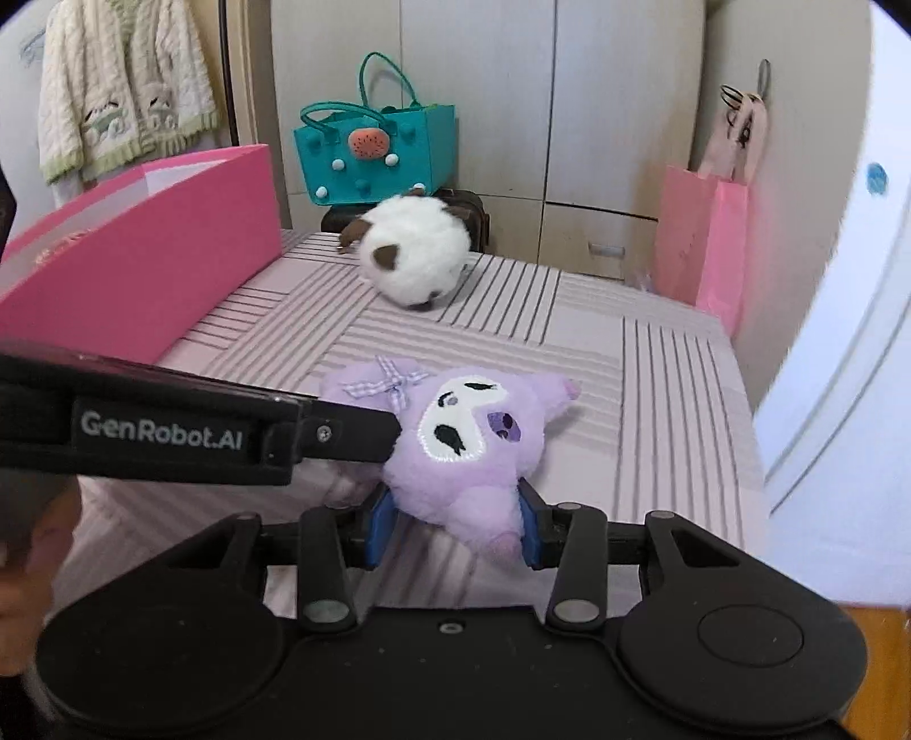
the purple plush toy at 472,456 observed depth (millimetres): 136
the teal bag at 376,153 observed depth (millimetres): 748
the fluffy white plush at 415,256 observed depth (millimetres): 266
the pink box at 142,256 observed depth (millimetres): 214
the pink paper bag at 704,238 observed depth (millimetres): 535
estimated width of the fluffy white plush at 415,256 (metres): 0.07
